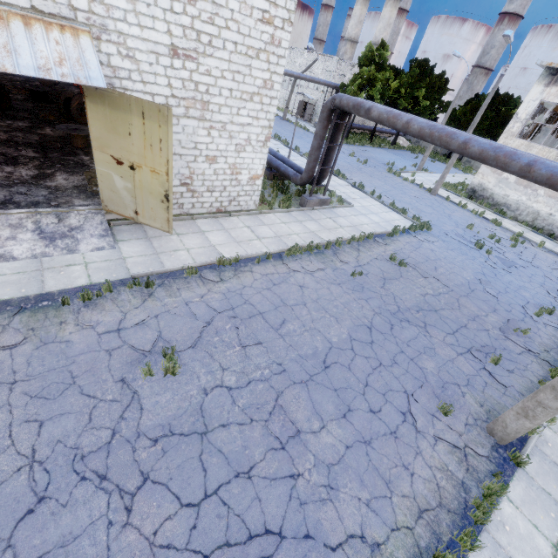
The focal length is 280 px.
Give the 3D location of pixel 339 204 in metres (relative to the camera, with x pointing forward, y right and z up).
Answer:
(16.52, 3.59, 4.41)

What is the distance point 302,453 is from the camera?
549 cm

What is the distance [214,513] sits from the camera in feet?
14.7

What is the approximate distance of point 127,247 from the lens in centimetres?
921

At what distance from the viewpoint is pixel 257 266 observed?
395 inches

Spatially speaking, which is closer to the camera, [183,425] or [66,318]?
[183,425]

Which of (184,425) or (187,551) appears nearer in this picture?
(187,551)

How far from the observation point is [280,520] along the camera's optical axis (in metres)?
4.61

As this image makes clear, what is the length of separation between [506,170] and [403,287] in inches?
194

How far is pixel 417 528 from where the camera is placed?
16.2ft

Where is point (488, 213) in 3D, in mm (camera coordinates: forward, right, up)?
(23406, 17591, 5522)

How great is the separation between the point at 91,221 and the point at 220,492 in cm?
896

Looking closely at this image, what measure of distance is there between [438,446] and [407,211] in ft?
52.3

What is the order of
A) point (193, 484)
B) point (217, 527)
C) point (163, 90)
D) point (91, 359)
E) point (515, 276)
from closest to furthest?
point (217, 527), point (193, 484), point (91, 359), point (163, 90), point (515, 276)

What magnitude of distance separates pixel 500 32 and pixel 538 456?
106 meters

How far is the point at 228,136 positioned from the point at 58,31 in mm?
5306

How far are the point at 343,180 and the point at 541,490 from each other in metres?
19.2

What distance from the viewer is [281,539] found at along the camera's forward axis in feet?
14.5

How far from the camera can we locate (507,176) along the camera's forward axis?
75.7 ft

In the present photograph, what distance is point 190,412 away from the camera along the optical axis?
5.61 meters

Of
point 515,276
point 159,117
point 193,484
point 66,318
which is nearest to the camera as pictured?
point 193,484

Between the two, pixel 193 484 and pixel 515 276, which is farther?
pixel 515 276

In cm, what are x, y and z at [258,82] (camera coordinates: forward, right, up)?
(1016, -75, 716)
